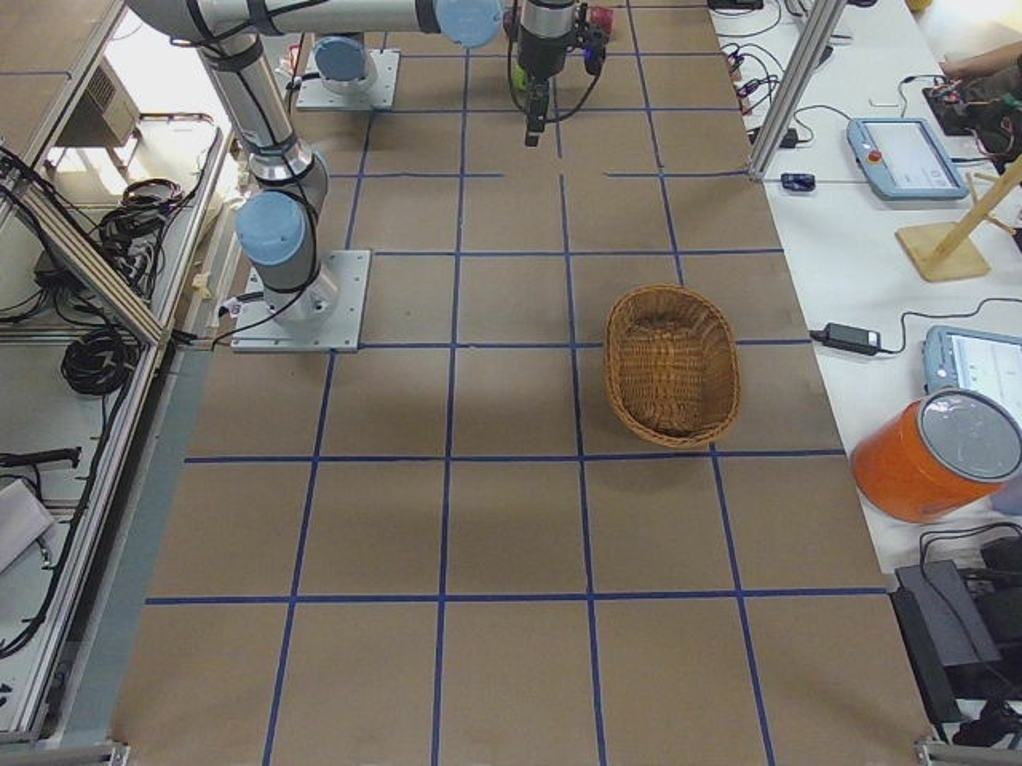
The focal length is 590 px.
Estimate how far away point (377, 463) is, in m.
1.059
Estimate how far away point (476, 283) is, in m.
1.263
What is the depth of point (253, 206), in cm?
104.0
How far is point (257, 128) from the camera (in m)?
0.980
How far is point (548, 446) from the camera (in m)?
1.076
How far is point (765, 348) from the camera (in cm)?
117.2
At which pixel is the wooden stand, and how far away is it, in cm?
(944, 251), 136.6 cm
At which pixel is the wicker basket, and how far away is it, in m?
(673, 363), 1.139 m
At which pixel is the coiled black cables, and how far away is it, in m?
(98, 363), 1.985 m
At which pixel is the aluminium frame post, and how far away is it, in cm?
(818, 34), 109.9 cm
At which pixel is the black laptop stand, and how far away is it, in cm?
(962, 627), 90.1 cm
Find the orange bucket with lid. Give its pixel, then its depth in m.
(936, 455), 0.922 m
